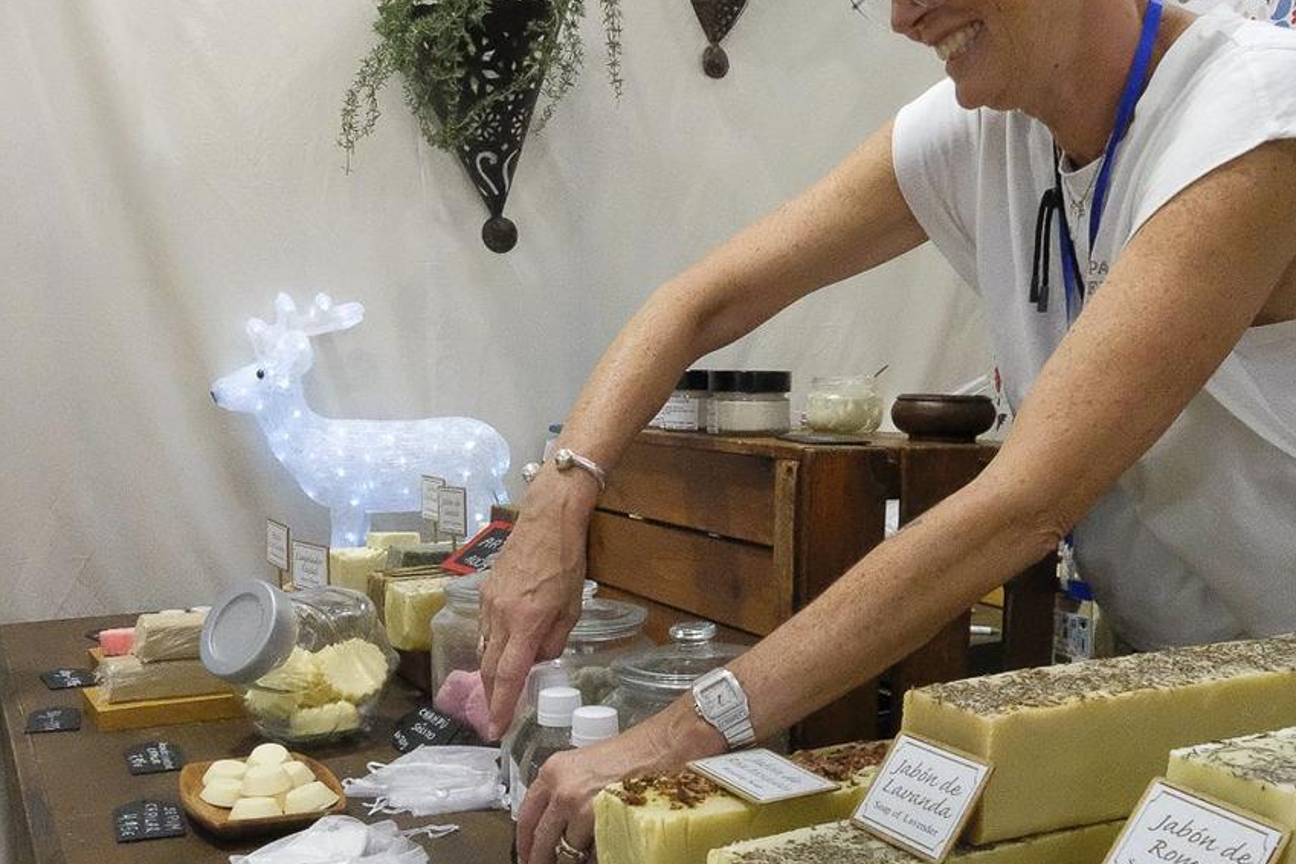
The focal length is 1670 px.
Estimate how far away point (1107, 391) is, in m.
0.974
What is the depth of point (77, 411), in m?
1.982
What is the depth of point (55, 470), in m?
1.984
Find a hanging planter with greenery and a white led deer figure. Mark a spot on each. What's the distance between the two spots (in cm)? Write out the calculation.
Hanging planter with greenery: pixel (478, 37), depth: about 201.5 cm
White led deer figure: pixel (350, 443), depth: about 200.8 cm
Offset across the image: about 51.3 cm
Depth offset = 201.5 - 200.8 = 0.7 cm
Total distance = sqrt(offset across the image^2 + depth offset^2) = sqrt(51.3^2 + 0.7^2) = 51.3 cm
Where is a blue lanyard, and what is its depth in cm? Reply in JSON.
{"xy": [1107, 162], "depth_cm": 111.1}
